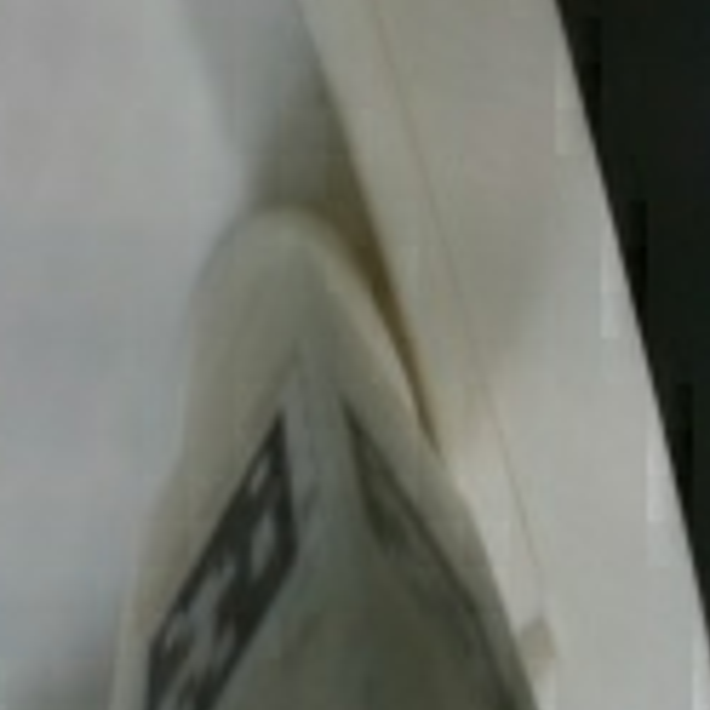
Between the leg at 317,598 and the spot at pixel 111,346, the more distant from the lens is the spot at pixel 111,346.
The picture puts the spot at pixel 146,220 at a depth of 0.14 m.
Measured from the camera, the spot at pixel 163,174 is 0.14 m away.
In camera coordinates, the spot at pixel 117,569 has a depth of 0.14 m.
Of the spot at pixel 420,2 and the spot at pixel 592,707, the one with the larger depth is the spot at pixel 592,707.
